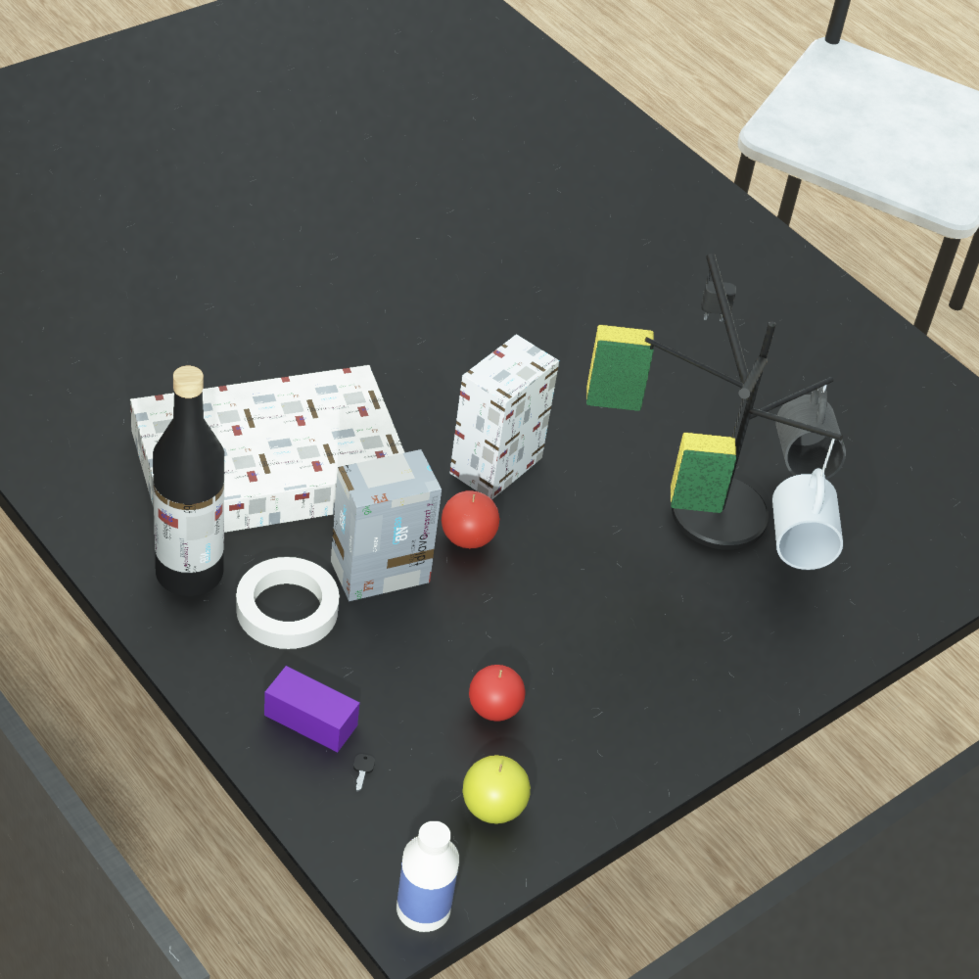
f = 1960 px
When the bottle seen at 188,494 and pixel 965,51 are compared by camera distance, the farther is pixel 965,51.
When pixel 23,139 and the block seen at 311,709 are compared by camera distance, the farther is pixel 23,139.
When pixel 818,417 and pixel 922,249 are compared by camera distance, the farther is pixel 922,249.
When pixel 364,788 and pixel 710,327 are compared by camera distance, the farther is pixel 710,327.
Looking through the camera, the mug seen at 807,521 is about 222 cm away.
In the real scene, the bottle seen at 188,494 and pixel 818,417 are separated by 75 cm, point to point.
